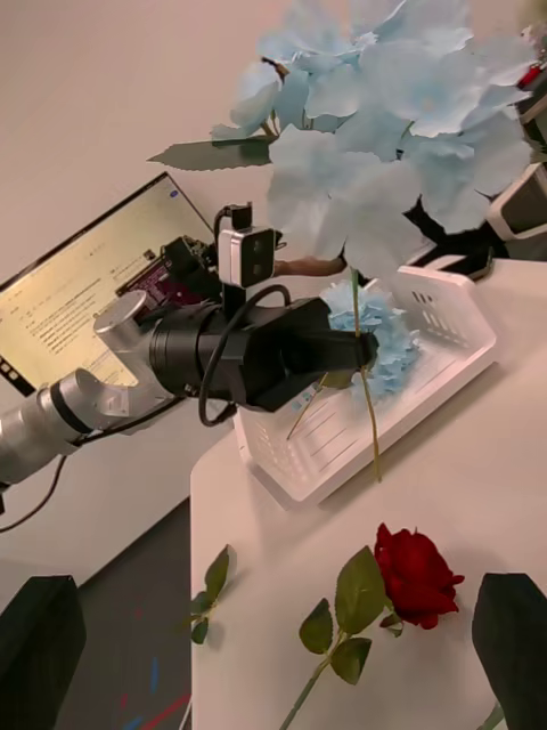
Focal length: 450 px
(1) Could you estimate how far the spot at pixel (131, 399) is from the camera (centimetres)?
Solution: Approx. 42 cm.
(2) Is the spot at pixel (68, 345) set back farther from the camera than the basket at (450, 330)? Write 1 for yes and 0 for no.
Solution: 1
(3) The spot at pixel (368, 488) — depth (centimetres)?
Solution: Approx. 57 cm.
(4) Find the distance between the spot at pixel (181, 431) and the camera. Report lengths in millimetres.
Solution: Approx. 2564 mm.
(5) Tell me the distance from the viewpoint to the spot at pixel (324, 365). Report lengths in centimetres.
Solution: Approx. 33 cm.
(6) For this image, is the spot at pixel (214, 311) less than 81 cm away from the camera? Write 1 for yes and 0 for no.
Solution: 1
